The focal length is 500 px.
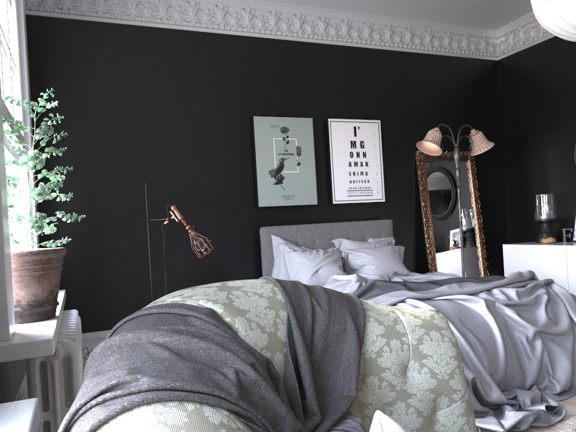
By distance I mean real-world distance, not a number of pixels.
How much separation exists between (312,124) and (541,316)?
3.41 metres

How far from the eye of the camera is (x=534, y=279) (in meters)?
4.52

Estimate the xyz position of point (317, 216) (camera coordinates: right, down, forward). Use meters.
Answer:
(0.36, -0.12, 6.11)

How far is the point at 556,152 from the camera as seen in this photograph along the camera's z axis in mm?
6486

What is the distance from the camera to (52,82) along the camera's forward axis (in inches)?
197

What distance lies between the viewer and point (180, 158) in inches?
216

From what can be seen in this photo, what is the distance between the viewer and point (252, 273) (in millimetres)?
5765

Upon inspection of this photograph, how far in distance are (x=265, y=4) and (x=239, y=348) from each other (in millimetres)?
5465

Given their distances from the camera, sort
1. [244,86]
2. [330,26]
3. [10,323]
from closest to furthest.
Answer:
[10,323], [244,86], [330,26]

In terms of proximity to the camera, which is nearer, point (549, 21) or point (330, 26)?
point (549, 21)

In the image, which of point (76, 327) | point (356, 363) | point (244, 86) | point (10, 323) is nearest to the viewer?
point (356, 363)

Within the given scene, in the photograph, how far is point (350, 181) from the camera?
6239 millimetres

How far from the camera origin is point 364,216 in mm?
6363

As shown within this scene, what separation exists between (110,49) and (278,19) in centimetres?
197

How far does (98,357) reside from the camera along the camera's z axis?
1029 mm

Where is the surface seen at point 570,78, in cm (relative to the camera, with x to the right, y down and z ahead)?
(354, -185, 624)

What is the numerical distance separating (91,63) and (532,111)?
5.60 metres

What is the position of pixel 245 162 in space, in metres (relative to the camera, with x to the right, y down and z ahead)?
(-0.49, -0.74, 5.76)

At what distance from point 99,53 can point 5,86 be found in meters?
2.67

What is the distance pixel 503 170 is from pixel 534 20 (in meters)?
2.03

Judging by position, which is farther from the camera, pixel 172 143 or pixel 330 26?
pixel 330 26

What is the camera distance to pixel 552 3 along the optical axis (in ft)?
8.93

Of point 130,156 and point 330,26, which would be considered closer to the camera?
point 130,156
